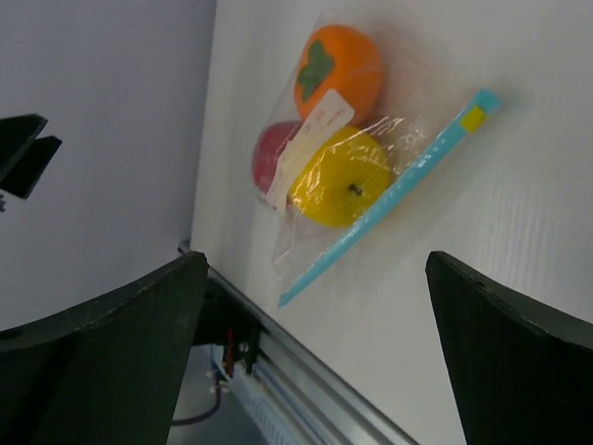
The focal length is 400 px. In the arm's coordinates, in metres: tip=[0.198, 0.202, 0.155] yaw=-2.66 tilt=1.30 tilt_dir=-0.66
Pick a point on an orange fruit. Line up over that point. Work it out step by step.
Orange fruit: at (340, 57)
Where the gripper would land: (521, 267)
Offset right in the picture ≈ -0.088 m
Offset up in the picture ≈ 0.155 m
Picture right, in the arm's axes = (cos(yaw), sin(yaw)) = (cos(-2.66), sin(-2.66)) = (-0.886, -0.463)
Picture up, in the arm's axes = (-sin(yaw), cos(yaw)) = (0.463, -0.886)
Move = offset right × picture right + offset up × picture up = -0.088 × (-0.886, -0.463) + 0.155 × (0.463, -0.886) = (0.150, -0.097) m
New position = tip + move = (0.198, 0.202) + (0.150, -0.097) = (0.348, 0.105) m
Distance to move = √(0.150² + (-0.097)²) = 0.179 m
Already lined up (within 0.02 m)? 0.179 ≥ 0.02, so no
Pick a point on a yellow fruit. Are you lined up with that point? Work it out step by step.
Yellow fruit: at (344, 177)
Where the gripper would land: (521, 267)
Offset right in the picture ≈ -0.093 m
Offset up in the picture ≈ 0.064 m
Picture right, in the arm's axes = (cos(yaw), sin(yaw)) = (cos(-2.66), sin(-2.66)) = (-0.886, -0.463)
Picture up, in the arm's axes = (-sin(yaw), cos(yaw)) = (0.463, -0.886)
Move = offset right × picture right + offset up × picture up = -0.093 × (-0.886, -0.463) + 0.064 × (0.463, -0.886) = (0.112, -0.014) m
New position = tip + move = (0.198, 0.202) + (0.112, -0.014) = (0.310, 0.188) m
Distance to move = √(0.112² + (-0.014)²) = 0.113 m
Lined up (within 0.02 m)? 0.113 ≥ 0.02, so no
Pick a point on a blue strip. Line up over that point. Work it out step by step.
Blue strip: at (483, 99)
Where the gripper would land: (521, 267)
Offset right in the picture ≈ 0.001 m
Offset up in the picture ≈ 0.097 m
Picture right, in the arm's axes = (cos(yaw), sin(yaw)) = (cos(-2.66), sin(-2.66)) = (-0.886, -0.463)
Picture up, in the arm's axes = (-sin(yaw), cos(yaw)) = (0.463, -0.886)
Move = offset right × picture right + offset up × picture up = 0.001 × (-0.886, -0.463) + 0.097 × (0.463, -0.886) = (0.044, -0.086) m
New position = tip + move = (0.198, 0.202) + (0.044, -0.086) = (0.242, 0.116) m
Distance to move = √(0.044² + (-0.086)²) = 0.097 m
Already lined up (within 0.02 m)? 0.097 ≥ 0.02, so no
